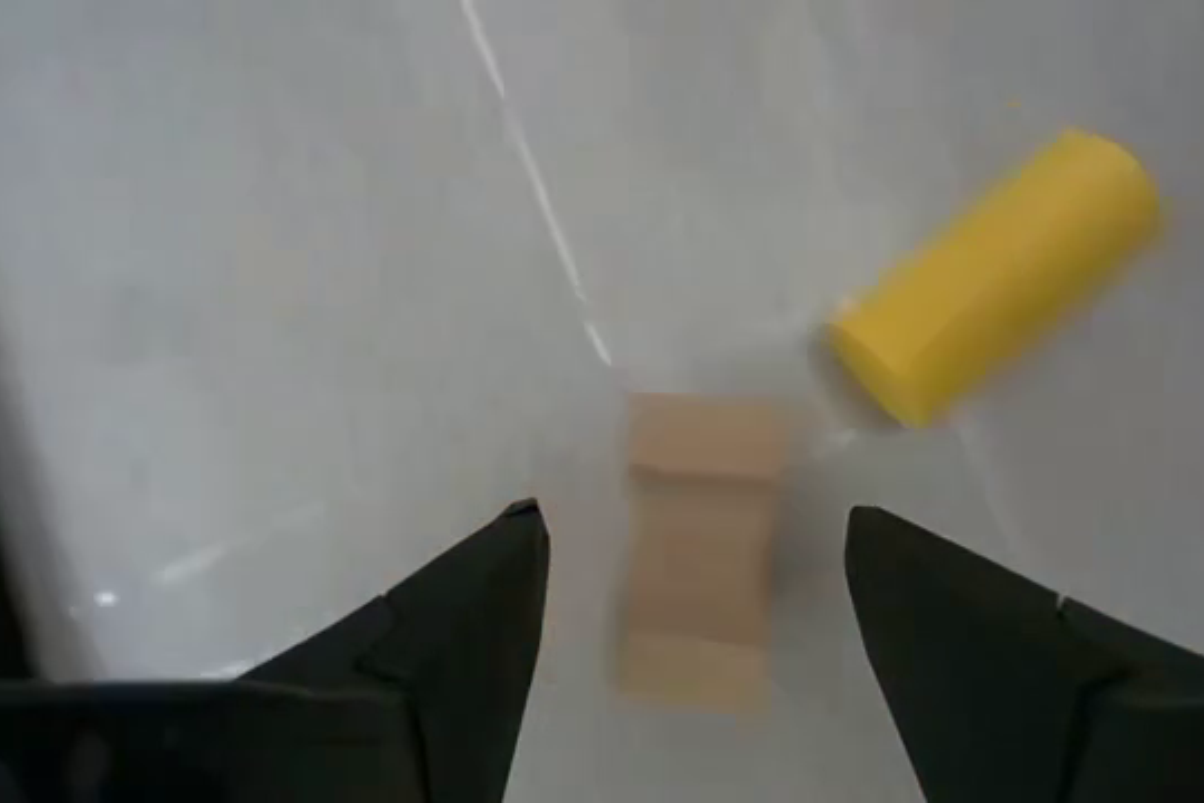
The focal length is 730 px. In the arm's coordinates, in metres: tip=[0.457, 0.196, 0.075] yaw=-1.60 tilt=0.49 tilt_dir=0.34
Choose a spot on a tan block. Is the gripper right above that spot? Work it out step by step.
Tan block: at (698, 543)
Where the gripper would land: (720, 522)
Gap right in the picture: about -0.005 m
Gap up in the picture: about -0.004 m
Picture right, in the arm's axes = (cos(yaw), sin(yaw)) = (cos(-1.60), sin(-1.60)) = (-0.029, -1.000)
Picture up, in the arm's axes = (-sin(yaw), cos(yaw)) = (1.000, -0.029)
Move = gap right * picture right + gap up * picture up = -0.005 * (-0.029, -1.000) + (-0.004) * (1.000, -0.029) = (-0.004, 0.005) m
Goal = tip + move = (0.457, 0.196) + (-0.004, 0.005) = (0.453, 0.201) m
Distance to move = sqrt((-0.004)^2 + 0.005^2) = 0.006 m
Lined up (within 0.02 m)? 0.006 < 0.02, so yes
